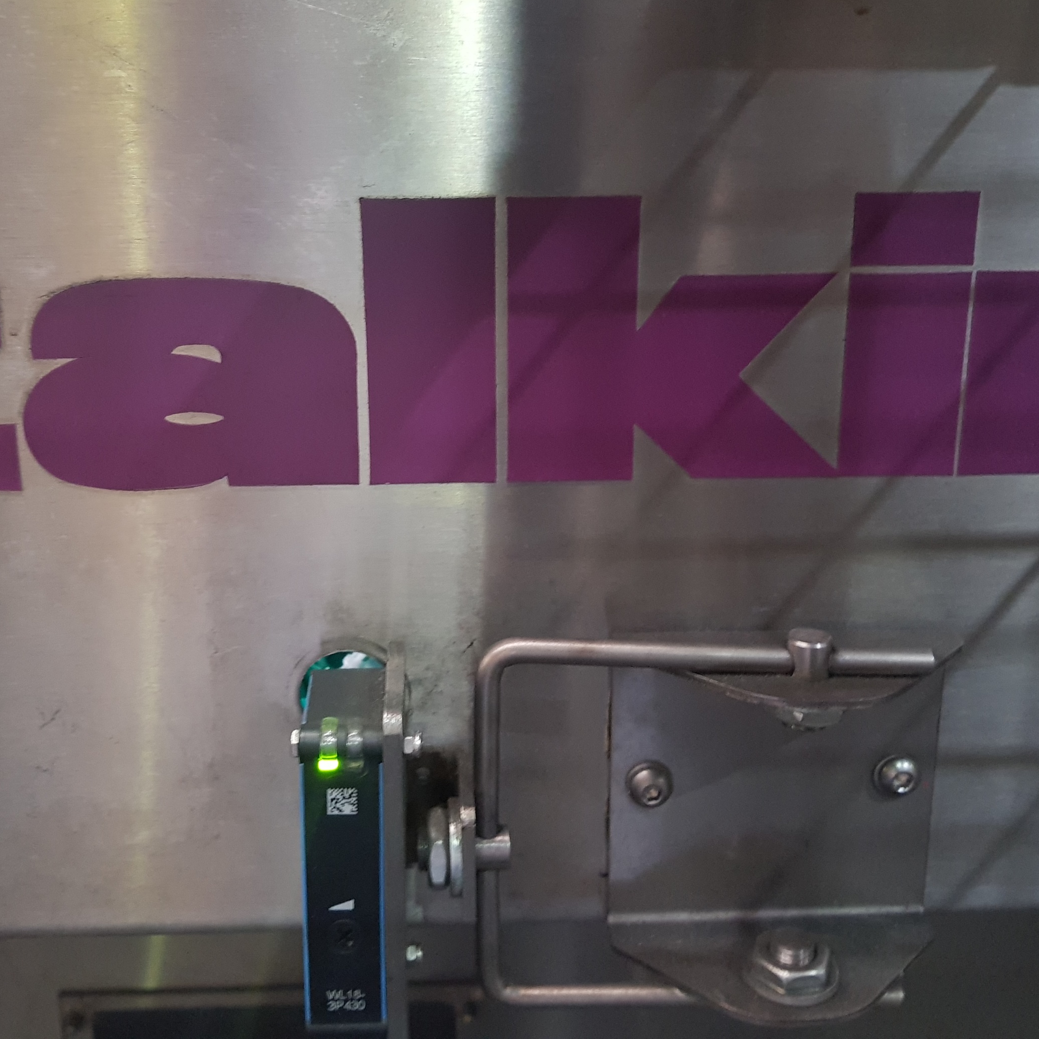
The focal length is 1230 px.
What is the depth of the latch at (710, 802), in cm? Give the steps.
Edge pixels: (478, 823), (931, 823)
Real size ≈ 9.8 cm
Size in the image = 931 − 478 = 453 px
Depth = focal length × real size ÷ size in the image = 1230 × 9.8 ÷ 453 = 26.6 cm
